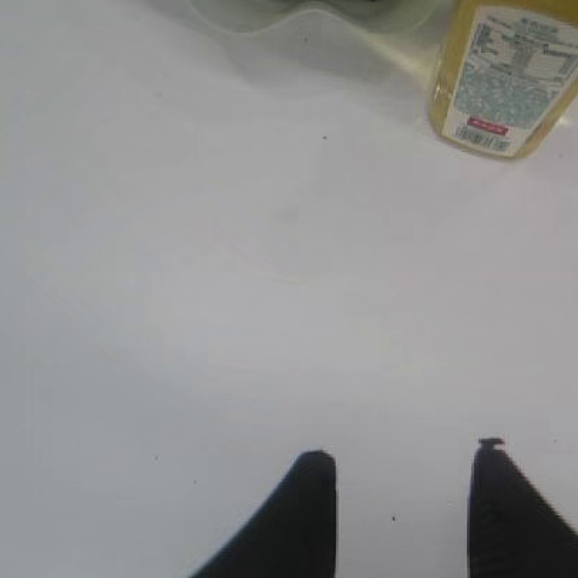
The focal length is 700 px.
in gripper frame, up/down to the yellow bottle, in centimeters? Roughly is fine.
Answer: up 7 cm
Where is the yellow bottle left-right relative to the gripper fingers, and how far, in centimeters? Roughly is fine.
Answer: right 4 cm
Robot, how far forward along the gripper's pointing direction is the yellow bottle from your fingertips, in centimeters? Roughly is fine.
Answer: 17 cm
